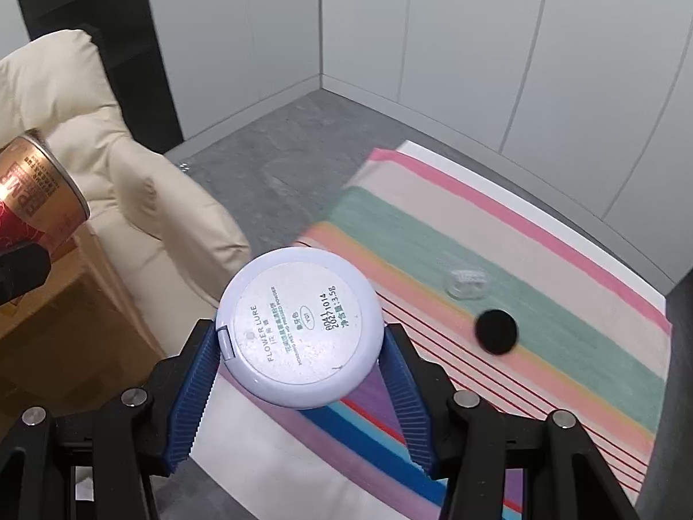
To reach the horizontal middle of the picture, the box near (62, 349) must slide right.
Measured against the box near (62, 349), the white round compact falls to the right in the image.
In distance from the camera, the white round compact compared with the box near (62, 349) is closer.
